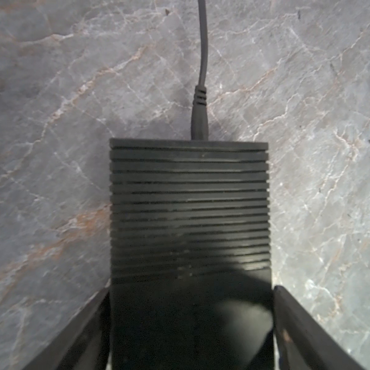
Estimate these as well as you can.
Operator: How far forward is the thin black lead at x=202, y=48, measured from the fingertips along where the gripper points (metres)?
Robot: The thin black lead at x=202, y=48: 0.073 m.
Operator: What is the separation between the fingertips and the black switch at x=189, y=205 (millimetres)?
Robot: I'd put it at 45 mm.
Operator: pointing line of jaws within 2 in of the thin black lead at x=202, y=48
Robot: No.
